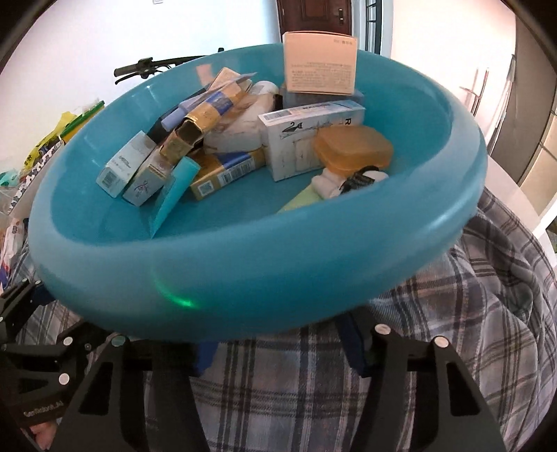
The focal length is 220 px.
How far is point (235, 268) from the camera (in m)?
0.034
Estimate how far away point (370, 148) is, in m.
0.136
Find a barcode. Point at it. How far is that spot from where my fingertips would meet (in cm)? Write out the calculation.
Where the fingertips would meet: pixel (279, 291), depth ~ 12.9 cm
Barcode: pixel (246, 167), depth ~ 18.0 cm
Forward = object depth - fingertip depth = 18.0 - 12.9 = 5.1 cm
Right of the fingertips ~ -2.8 cm
Down from the fingertips ~ -9.4 cm
Total distance = sqrt(forward**2 + right**2 + down**2) = sqrt(5.1**2 + (-2.8)**2 + (-9.4)**2) = 11.1 cm
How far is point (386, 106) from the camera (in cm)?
15.0
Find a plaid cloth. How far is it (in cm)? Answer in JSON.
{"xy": [287, 391], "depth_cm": 9.4}
